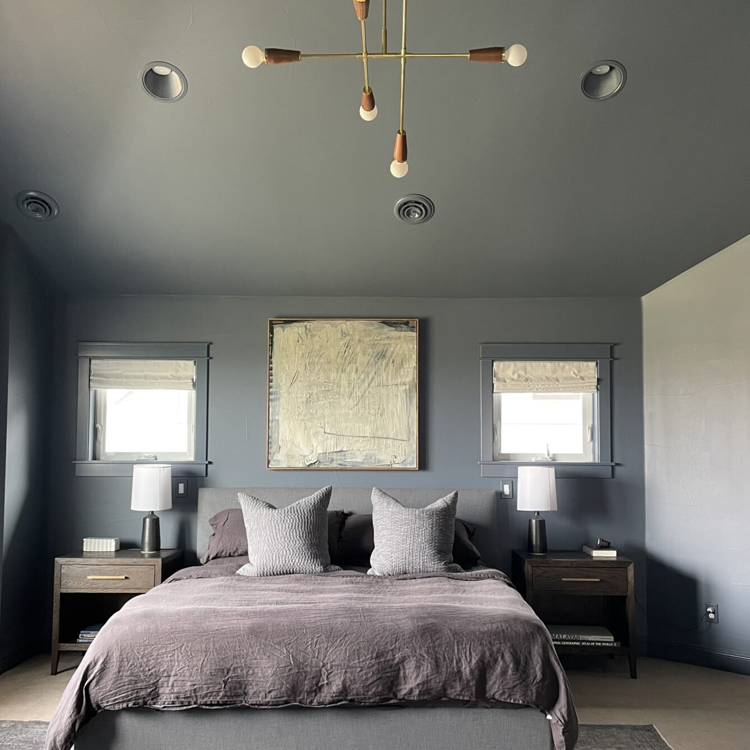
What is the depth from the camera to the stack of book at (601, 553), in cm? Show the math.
Opposite edges: (582, 551), (617, 553)
True size parallel to the image plane ≈ 20.7 cm
Size in the image = sqrt((617 - 582)^2 + (553 - 551)^2) = 35 px
Focal length ≈ 720 px
Distance = focal length * true size / size in the image = 720 * 20.7 / 35 = 425.8 cm
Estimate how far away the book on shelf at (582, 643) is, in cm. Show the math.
Opposite edges: (553, 642), (620, 644)
True size parallel to the image plane ≈ 38.5 cm
Size in the image = sqrt((620 - 553)^2 + (644 - 642)^2) = 67 px
Distance = focal length * true size / size in the image = 720 * 38.5 / 67 = 413.7 cm
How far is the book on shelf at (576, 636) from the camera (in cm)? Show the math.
Opposite edges: (550, 634), (613, 636)
True size parallel to the image plane ≈ 36.5 cm
Size in the image = sqrt((613 - 550)^2 + (636 - 634)^2) = 63 px
Distance = focal length * true size / size in the image = 720 * 36.5 / 63 = 417.1 cm
